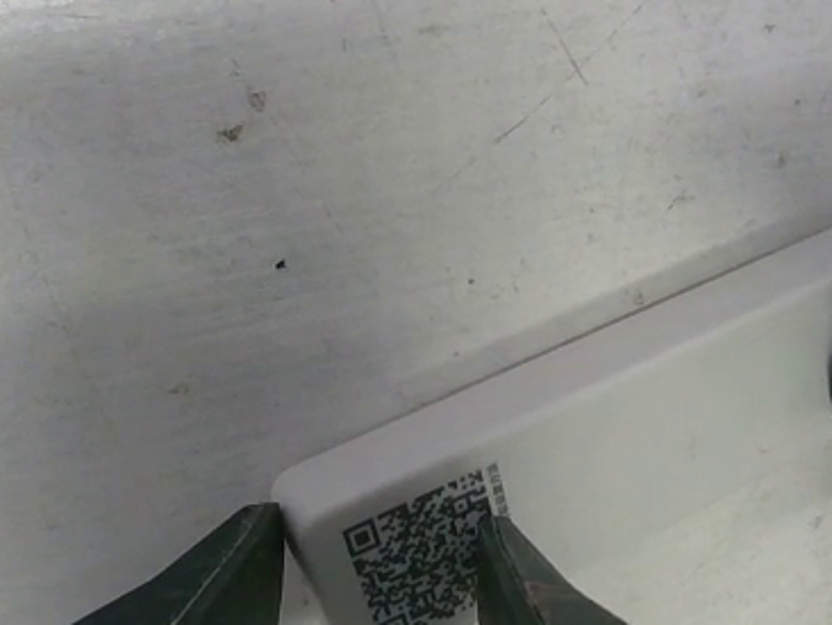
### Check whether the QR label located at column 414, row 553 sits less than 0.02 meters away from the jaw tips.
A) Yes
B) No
A) Yes

